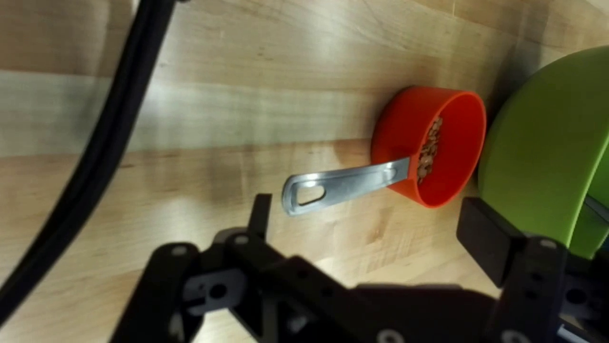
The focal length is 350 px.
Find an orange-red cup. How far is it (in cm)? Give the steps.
Location: (424, 103)
Opposite edges: (408, 197), (444, 89)
Span in pixels = √((444 - 408)² + (197 - 89)²) = 114 px
Actual span ≈ 6.4 cm
Depth = focal length × actual span / span in pixels = 350 × 6.4 / 114 = 19.6 cm
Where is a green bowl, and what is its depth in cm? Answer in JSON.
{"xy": [544, 160], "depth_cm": 23.1}
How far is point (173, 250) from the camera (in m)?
0.104
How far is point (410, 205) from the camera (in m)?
0.267
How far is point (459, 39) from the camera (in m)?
0.237
